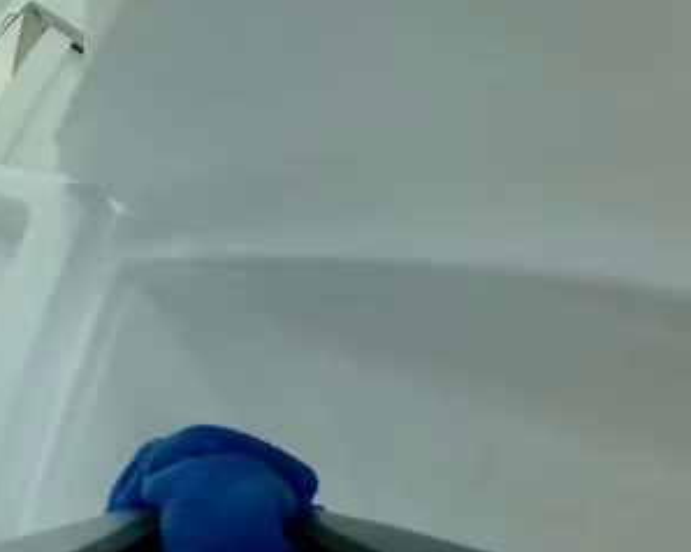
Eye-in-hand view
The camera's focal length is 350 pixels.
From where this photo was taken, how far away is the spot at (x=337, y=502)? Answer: 195 millimeters
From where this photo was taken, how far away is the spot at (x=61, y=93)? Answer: 434 millimeters
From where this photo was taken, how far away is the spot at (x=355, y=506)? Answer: 189 millimeters
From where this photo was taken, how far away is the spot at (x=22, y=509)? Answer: 91 millimeters
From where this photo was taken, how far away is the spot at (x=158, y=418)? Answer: 141 millimeters
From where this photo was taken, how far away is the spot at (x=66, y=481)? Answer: 106 millimeters
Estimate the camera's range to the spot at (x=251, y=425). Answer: 178 millimeters
